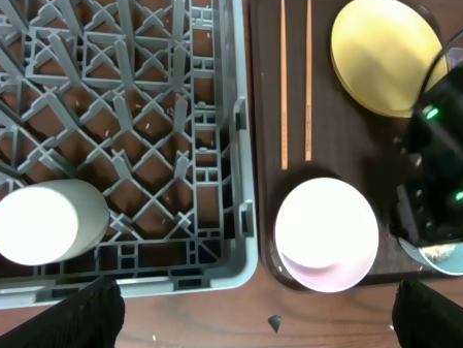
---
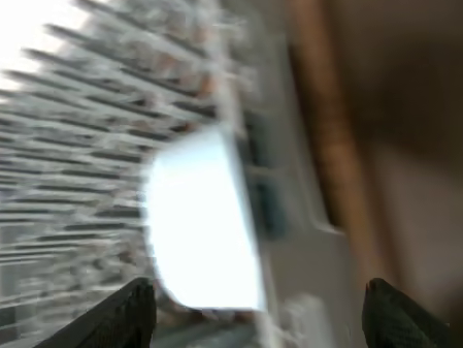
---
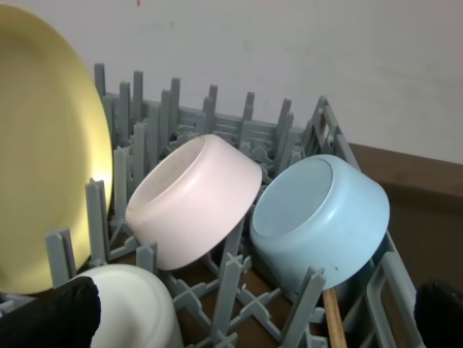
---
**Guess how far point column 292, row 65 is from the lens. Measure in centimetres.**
55.8 cm

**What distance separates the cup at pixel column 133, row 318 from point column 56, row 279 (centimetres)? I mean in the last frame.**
10.0 cm

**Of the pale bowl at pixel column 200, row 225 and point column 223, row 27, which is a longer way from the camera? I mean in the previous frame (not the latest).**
point column 223, row 27

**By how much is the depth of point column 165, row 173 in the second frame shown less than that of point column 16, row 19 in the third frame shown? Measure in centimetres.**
4.7 cm

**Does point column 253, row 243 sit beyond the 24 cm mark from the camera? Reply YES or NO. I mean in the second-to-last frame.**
NO

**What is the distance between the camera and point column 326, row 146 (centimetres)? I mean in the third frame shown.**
40.5 cm

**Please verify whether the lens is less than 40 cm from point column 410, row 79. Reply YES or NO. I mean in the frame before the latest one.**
YES

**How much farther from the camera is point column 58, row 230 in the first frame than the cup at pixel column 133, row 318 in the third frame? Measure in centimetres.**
10.2 cm

